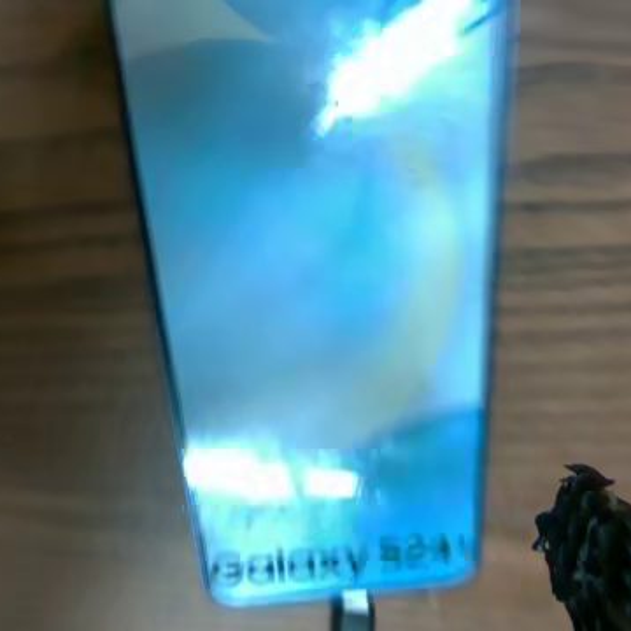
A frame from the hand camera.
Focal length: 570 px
Say how far the tool tip is from the phone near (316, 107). Tell me briefly.
Answer: The phone lies roughly 7.6 cm from the fingertips.
